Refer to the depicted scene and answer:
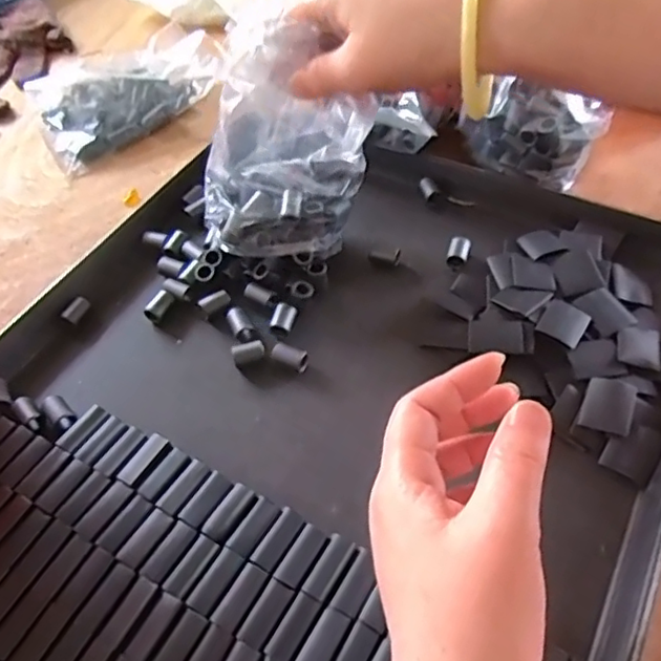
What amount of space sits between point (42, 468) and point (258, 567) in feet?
0.452

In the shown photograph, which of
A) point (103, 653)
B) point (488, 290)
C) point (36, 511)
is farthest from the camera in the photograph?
point (488, 290)

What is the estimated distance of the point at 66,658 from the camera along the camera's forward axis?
293 mm

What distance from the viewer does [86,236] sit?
1.652 ft

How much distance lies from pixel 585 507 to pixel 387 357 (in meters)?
0.142

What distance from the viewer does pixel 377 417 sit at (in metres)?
0.379

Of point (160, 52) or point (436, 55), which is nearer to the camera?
point (436, 55)

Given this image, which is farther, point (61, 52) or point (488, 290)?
point (61, 52)

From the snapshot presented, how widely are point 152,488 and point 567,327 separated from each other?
0.859 feet

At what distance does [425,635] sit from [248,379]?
225 millimetres

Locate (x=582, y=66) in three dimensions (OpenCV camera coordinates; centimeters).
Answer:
(11.2, -11.8, 28.4)

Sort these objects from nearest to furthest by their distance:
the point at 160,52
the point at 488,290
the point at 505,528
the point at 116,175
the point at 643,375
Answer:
the point at 505,528
the point at 643,375
the point at 488,290
the point at 116,175
the point at 160,52

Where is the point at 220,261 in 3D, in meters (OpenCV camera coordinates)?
(-0.076, -0.048, 0.444)

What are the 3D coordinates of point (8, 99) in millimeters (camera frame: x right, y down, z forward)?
(-320, -230, 633)

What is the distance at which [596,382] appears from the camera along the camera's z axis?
0.372 m

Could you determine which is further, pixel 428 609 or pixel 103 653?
pixel 103 653

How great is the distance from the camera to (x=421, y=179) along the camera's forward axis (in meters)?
0.505

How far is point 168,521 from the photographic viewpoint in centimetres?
33.2

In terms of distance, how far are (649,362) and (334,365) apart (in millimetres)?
191

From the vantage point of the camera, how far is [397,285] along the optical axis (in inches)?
17.36

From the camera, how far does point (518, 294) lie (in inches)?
16.32

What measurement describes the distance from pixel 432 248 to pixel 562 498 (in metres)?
0.196

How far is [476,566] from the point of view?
7.81 inches
